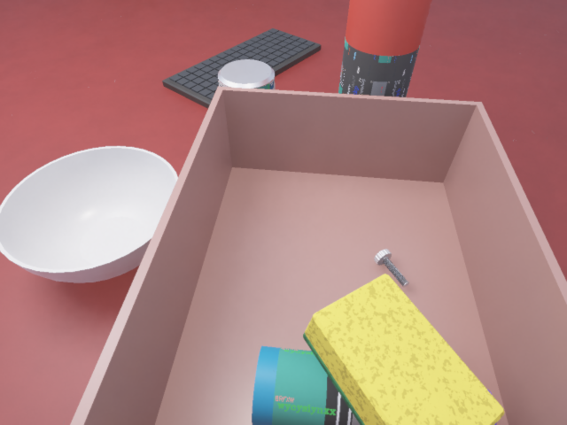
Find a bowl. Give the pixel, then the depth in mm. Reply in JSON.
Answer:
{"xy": [86, 213], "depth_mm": 452}

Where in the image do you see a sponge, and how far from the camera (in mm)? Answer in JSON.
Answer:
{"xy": [395, 362], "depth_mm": 242}

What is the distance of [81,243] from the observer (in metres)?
0.429

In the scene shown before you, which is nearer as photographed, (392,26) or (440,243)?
(392,26)

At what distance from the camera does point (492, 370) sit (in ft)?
1.105

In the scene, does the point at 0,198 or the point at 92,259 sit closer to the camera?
the point at 92,259

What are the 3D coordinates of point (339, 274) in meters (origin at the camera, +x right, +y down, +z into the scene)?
(0.060, 0.066, 0.405)

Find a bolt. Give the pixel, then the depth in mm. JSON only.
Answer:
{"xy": [386, 261], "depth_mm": 401}

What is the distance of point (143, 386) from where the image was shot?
0.277m

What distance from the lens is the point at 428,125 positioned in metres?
0.443

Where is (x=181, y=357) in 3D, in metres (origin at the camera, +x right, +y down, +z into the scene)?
(-0.093, 0.132, 0.343)

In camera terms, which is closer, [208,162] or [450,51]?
[208,162]

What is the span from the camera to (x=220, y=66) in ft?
2.273

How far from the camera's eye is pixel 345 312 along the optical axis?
0.850 feet

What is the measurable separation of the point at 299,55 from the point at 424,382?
2.124ft

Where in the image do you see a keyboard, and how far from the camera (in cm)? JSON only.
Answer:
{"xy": [258, 48], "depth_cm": 74.7}

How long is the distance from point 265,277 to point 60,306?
0.681ft

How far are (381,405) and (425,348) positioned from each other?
0.052m

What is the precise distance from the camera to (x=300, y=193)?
0.489 metres

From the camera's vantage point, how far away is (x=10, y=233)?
14.77 inches

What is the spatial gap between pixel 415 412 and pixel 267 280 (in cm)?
20.4
